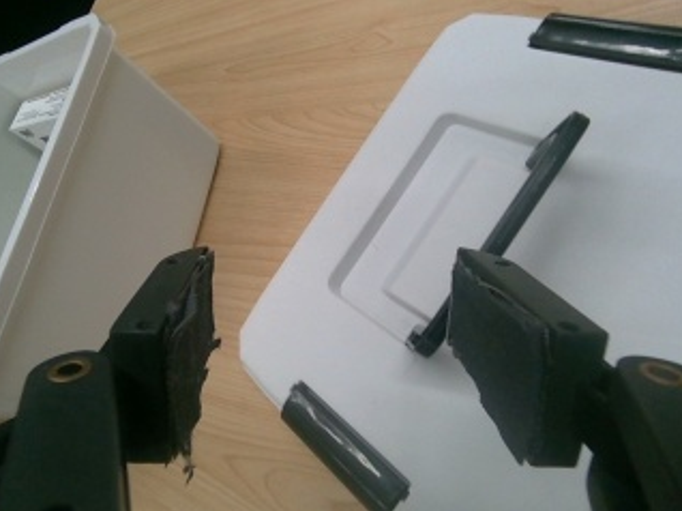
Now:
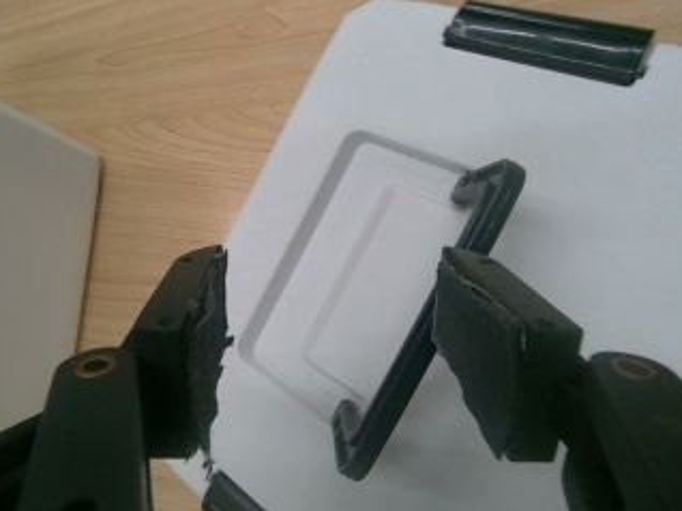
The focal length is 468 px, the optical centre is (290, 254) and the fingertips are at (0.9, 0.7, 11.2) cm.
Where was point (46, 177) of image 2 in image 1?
[181, 148]
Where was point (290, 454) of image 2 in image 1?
[366, 368]
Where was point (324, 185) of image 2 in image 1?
[415, 157]
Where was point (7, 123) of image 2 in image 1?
[161, 101]
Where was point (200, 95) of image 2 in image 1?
[311, 95]
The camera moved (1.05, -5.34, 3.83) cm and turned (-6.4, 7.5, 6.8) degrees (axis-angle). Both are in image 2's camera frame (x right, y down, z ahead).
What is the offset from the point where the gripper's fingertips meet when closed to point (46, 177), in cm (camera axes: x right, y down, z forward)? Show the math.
Match in image 1: (181, 148)
Lens distortion: small
With the camera's turn undone = (181, 148) rotated by (6.4, -7.5, -6.8) degrees = (93, 104)
Shift in y = 104 − 177 = -73 px
Pixels from centre = 104 − 254 = -150 px
Depth = (focal length × move down − pixels from centre × move ahead) ÷ shift = (468 × (-5.34) − (-150) × 3.83) ÷ (-73) = (-2499.12 − (-574.5)) ÷ (-73) = -1924.62 ÷ (-73) = 26.4 cm
Right of the camera = (x − centre x) × depth ÷ focal length = (46 − 290) × 26.4 ÷ 468 = -13.8 cm
Down from the camera = (y − centre y) × depth ÷ focal length = (177 − 254) × 26.4 ÷ 468 = -4.3 cm
Offset = (right, down, depth) − fingertips = (-13.8, -4.3, 26.4) − (0.9, 0.7, 11.2) = (-14.7, -5.0, 15.2) cm
Between the fingers? no
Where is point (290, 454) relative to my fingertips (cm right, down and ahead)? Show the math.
Match in image 1: (366, 368)
Lens distortion: small
With the camera's turn undone = (366, 368) rotated by (6.4, -7.5, -6.8) degrees = (313, 307)
Shift in y = 307 − 454 = -147 px
Pixels from centre = 307 − 254 = 53 px
Depth = (focal length × move down − pixels from centre × move ahead) ÷ shift = (468 × (-5.34) − 53 × 3.83) ÷ (-147) = (-2499.12 − 202.99) ÷ (-147) = -2702.11 ÷ (-147) = 18.4 cm
Right of the camera = (x − centre x) × depth ÷ focal length = (290 − 290) × 18.4 ÷ 468 = 0.0 cm
Down from the camera = (y − centre y) × depth ÷ focal length = (454 − 254) × 18.4 ÷ 468 = 7.9 cm
Offset = (right, down, depth) − fingertips = (0.0, 7.9, 18.4) − (0.9, 0.7, 11.2) = (-0.9, 7.2, 7.2) cm
Between the fingers? no
